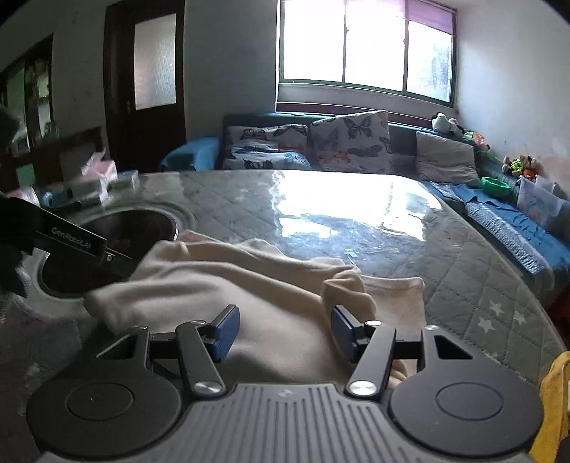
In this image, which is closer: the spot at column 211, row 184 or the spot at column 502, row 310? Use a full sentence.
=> Of the spot at column 211, row 184 and the spot at column 502, row 310, the one in front from the camera's view is the spot at column 502, row 310.
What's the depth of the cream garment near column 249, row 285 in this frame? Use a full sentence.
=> The camera is separated from the cream garment near column 249, row 285 by 20.3 cm.
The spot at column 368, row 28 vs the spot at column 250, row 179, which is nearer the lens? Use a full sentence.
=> Comparing the spot at column 368, row 28 and the spot at column 250, row 179, the smaller distance from the camera belongs to the spot at column 250, row 179.
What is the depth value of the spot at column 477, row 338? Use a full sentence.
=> The range from the camera to the spot at column 477, row 338 is 19.1 cm.
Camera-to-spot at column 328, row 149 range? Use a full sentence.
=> The z-distance from the camera to the spot at column 328, row 149 is 187.5 cm.
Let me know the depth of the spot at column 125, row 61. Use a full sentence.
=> In this image, the depth of the spot at column 125, row 61 is roughly 182.1 cm.
